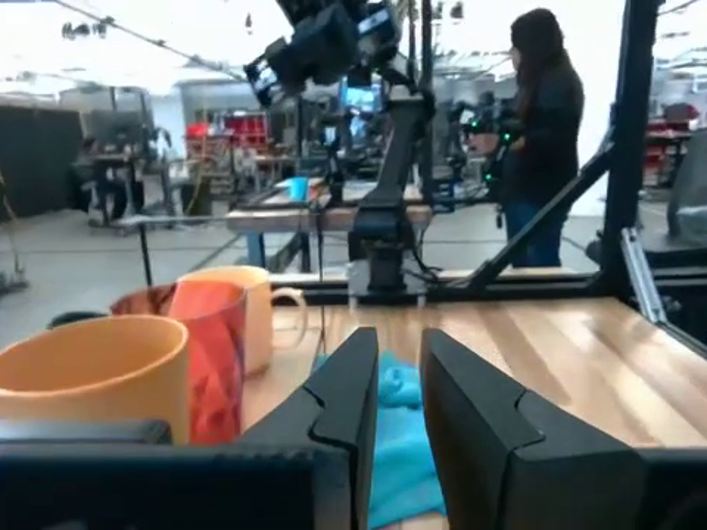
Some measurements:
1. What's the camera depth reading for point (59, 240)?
17.6 feet
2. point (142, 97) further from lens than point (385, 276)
Yep
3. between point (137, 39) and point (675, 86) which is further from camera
Point (137, 39)
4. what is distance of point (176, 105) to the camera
17.0 feet
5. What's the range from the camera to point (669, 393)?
1.6 feet
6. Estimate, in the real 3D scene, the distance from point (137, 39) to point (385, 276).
17.7 feet
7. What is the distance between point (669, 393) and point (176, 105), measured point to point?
18.1 feet
